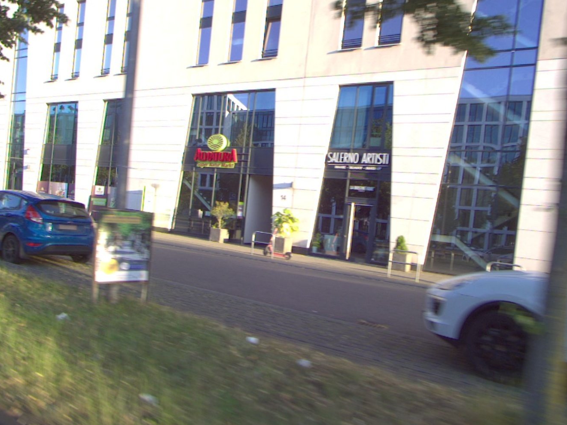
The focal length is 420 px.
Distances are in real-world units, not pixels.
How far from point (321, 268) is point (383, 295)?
375 centimetres

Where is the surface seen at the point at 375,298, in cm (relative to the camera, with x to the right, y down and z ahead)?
(207, 186, 947)

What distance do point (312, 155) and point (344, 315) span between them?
445 inches

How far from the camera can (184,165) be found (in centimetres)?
2151

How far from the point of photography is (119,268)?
5.29 metres

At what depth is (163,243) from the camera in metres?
16.6

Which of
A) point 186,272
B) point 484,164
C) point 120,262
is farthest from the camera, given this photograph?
point 484,164

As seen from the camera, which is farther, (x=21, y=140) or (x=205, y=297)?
(x=21, y=140)

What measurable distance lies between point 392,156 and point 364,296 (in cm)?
817

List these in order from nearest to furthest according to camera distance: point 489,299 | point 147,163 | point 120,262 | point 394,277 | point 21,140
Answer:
point 489,299 < point 120,262 < point 394,277 < point 147,163 < point 21,140

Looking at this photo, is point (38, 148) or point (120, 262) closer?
point (120, 262)

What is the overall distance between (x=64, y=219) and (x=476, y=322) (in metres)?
7.83

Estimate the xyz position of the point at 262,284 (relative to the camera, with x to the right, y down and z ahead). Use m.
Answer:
(-0.47, 1.60, 9.67)

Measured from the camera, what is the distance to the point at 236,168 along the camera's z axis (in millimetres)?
19971

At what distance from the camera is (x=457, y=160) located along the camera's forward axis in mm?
15463

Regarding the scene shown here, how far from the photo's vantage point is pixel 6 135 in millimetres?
29755

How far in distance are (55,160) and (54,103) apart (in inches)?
136

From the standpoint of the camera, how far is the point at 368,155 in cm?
1678

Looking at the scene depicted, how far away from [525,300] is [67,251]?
825 centimetres

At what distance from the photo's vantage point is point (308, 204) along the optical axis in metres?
17.9

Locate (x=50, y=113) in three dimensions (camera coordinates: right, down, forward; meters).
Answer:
(-14.90, -6.05, 27.61)

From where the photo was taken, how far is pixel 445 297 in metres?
4.83

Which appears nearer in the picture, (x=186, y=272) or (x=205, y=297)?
(x=205, y=297)
